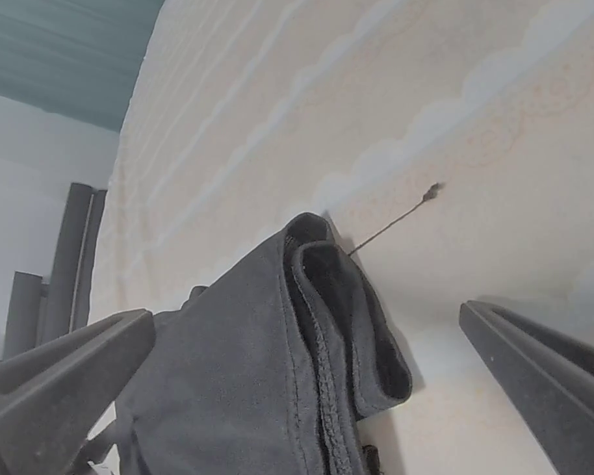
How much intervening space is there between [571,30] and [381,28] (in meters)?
0.09

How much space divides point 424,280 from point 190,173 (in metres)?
0.26

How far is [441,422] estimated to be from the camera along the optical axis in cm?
10.2

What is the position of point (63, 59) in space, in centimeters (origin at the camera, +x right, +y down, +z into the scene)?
(-139.7, -95.6, 153.9)

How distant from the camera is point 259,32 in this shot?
249 mm

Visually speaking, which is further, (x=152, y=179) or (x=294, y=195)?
(x=152, y=179)

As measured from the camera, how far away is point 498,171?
0.10 metres

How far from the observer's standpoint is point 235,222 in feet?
0.75

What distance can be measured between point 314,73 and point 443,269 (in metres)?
0.13

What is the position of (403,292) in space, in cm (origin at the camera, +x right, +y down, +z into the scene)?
(3.8, 2.1, 12.1)

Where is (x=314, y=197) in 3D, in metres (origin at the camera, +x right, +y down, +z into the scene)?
(0.009, -0.019, 0.166)

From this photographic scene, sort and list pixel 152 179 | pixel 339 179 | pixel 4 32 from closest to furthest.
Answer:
pixel 339 179 < pixel 152 179 < pixel 4 32

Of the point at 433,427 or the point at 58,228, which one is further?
the point at 58,228

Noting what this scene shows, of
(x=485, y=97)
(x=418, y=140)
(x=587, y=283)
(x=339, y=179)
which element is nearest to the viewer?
(x=587, y=283)

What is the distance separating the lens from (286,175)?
7.41 inches

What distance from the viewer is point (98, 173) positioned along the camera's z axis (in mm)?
2078

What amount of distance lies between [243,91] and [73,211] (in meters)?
2.19

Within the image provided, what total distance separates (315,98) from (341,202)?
66 millimetres

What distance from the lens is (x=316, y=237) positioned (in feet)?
0.50

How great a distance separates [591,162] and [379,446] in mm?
116

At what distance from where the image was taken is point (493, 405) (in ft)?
0.30

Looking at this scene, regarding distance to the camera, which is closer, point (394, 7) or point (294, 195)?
point (394, 7)

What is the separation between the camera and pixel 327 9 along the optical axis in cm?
17.6
